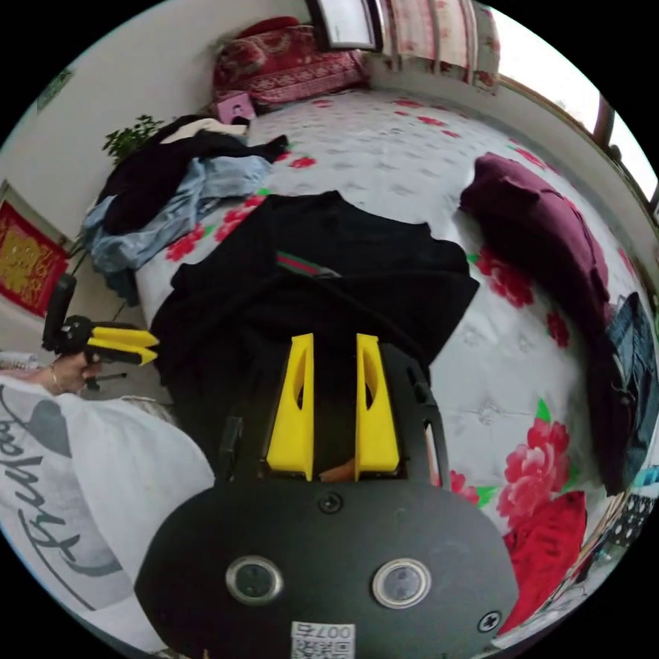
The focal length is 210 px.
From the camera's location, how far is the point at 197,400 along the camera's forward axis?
0.340m

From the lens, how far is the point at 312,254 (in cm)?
41.4

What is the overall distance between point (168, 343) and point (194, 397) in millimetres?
153

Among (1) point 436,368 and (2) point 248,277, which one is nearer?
(1) point 436,368

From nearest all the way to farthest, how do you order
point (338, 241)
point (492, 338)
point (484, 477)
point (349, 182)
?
point (484, 477) < point (492, 338) < point (338, 241) < point (349, 182)

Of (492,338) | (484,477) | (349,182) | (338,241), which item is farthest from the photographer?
(349,182)

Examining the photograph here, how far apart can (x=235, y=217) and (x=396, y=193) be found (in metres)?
0.454

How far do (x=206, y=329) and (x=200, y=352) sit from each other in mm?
50

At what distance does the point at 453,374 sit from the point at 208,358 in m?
0.453

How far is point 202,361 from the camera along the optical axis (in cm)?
36.1

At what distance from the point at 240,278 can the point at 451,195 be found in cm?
60.9

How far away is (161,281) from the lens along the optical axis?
475 mm

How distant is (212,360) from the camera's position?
1.178ft

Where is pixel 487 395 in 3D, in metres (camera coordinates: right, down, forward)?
(0.282, 0.111, 0.296)

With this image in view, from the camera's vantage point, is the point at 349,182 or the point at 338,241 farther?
the point at 349,182

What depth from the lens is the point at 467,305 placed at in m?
0.327

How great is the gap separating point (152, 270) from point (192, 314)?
32.8cm

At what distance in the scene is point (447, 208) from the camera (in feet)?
1.492

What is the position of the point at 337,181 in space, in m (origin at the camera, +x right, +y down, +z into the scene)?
(0.026, -0.435, 0.529)

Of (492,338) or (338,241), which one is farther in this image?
(338,241)

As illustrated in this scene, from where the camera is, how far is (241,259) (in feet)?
1.377

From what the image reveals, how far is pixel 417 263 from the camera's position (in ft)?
1.161

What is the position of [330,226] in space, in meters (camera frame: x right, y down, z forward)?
(0.004, -0.232, 0.438)
